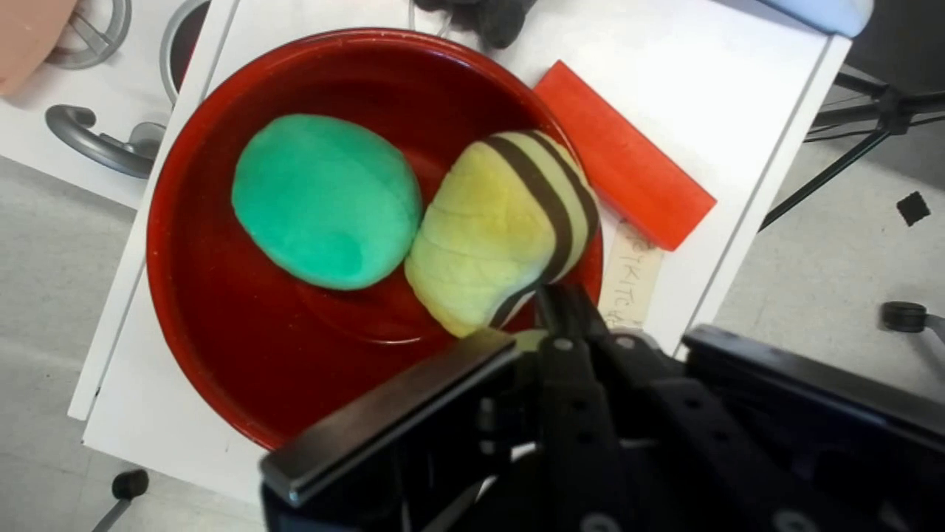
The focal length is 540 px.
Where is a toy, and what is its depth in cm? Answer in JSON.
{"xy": [509, 229], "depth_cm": 16.0}
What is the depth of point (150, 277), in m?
0.184
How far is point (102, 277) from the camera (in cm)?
105.2
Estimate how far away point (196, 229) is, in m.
0.195
